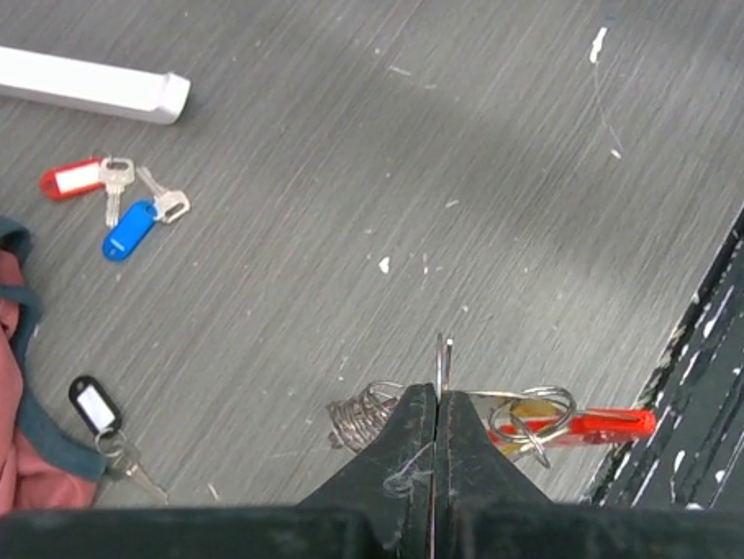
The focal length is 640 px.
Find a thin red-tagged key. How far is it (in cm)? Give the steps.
Pixel: (71, 181)
Edge pixels: (42, 189), (99, 173)
Apparent size = sqrt((99 - 42)^2 + (189 - 173)^2) = 59 px
Real size: about 4.0 cm
Depth = focal length * real size / apparent size = 640 * 4.0 / 59 = 43.4 cm
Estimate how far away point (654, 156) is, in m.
0.458
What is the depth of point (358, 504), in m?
0.082
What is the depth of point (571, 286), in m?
0.435
